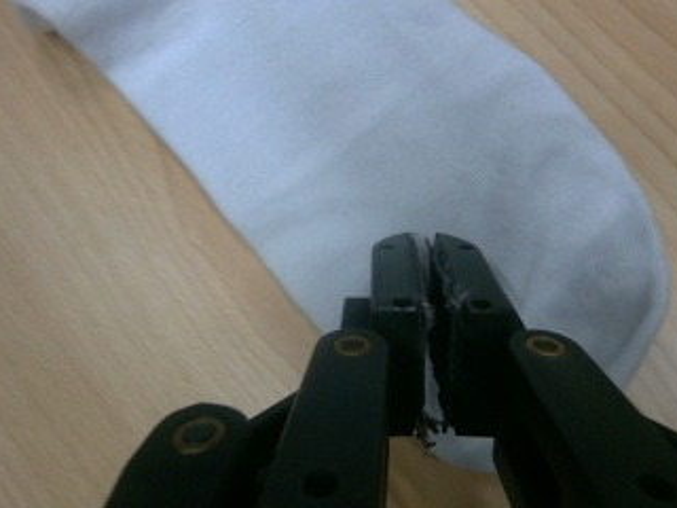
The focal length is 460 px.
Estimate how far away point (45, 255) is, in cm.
11.5
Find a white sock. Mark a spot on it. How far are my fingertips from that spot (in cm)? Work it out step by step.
Where the fingertips would meet: pixel (412, 280), depth ≈ 11.2 cm
White sock: pixel (405, 138), depth ≈ 12.0 cm
Ahead = object depth − fingertip depth = 12.0 − 11.2 = 0.8 cm
Right of the fingertips ≈ -0.1 cm
Down from the fingertips ≈ -3.7 cm
Total distance = √(ahead² + right² + down²) = √(0.8² + (-0.1)² + (-3.7)²) = 3.8 cm
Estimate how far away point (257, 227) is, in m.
0.116
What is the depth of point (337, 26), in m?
0.122
